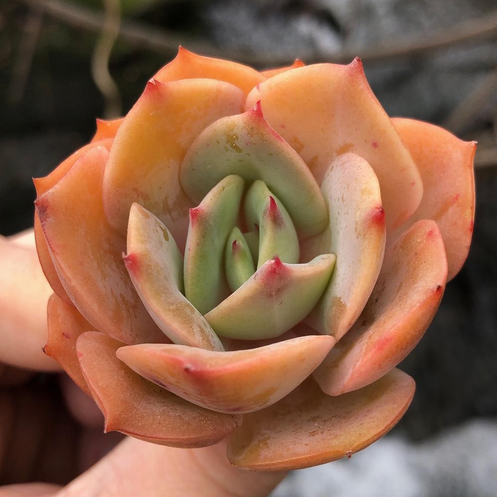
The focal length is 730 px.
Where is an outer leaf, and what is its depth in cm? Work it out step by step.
Position in the image: (228, 371)
Opposite edges: (125, 363), (316, 366)
Apparent span = sqrt((316 - 125)^2 + (366 - 363)^2) = 191 px
Physical span ≈ 2.4 cm
Distance = focal length * physical span / apparent span = 730 * 2.4 / 191 = 9.2 cm
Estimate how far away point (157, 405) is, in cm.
10.2
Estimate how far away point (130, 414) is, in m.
0.098
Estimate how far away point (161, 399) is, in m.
0.104
